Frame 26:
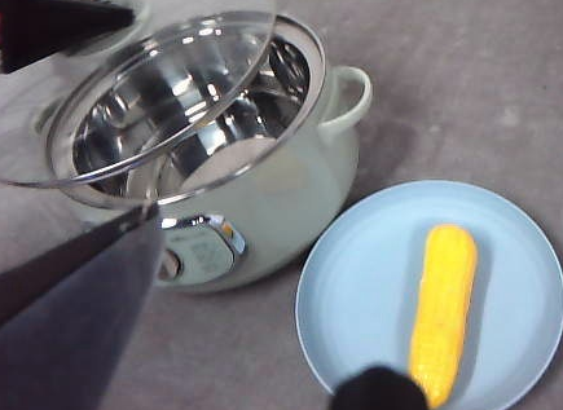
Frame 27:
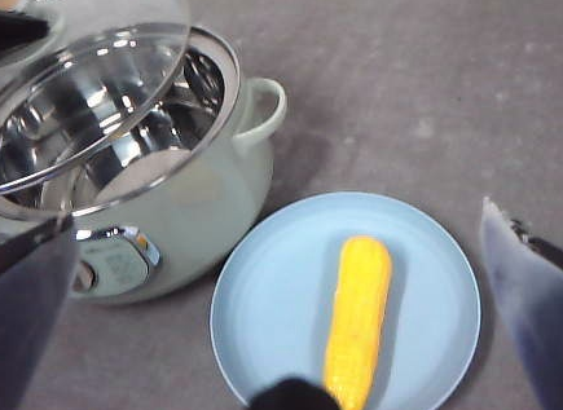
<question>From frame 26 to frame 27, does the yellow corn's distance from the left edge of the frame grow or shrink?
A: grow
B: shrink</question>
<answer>B</answer>
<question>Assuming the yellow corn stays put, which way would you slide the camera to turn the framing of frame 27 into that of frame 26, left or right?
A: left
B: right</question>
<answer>A</answer>
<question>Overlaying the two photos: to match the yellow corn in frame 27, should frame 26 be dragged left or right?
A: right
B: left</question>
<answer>B</answer>
